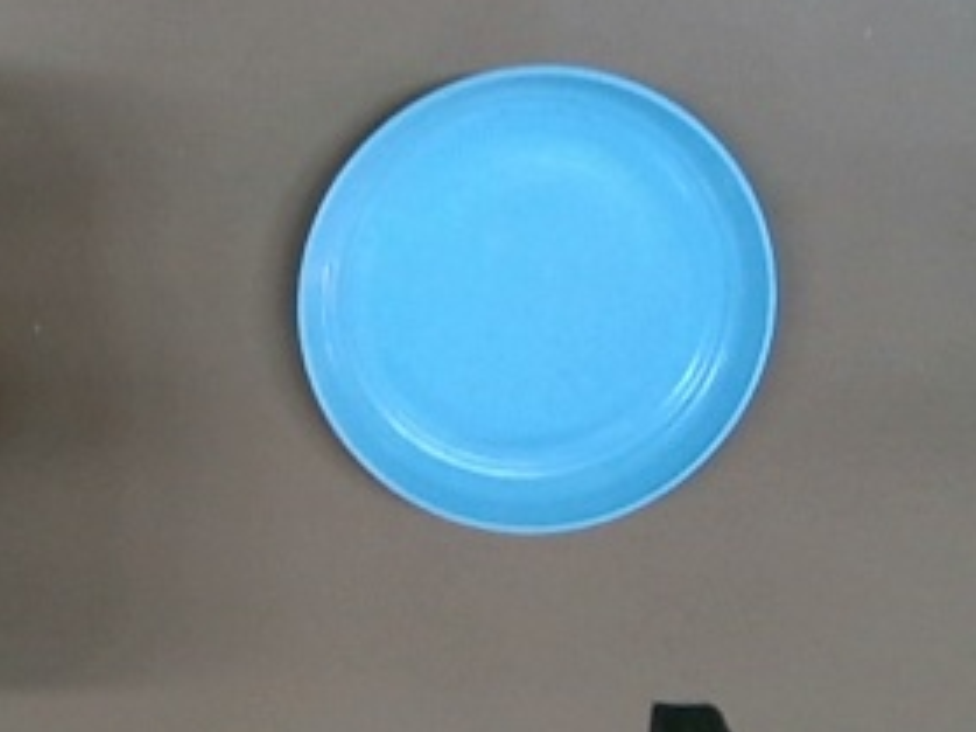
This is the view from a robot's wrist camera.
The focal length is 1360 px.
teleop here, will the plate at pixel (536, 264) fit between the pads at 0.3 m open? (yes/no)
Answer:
Yes
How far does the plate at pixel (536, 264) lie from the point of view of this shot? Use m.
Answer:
0.576
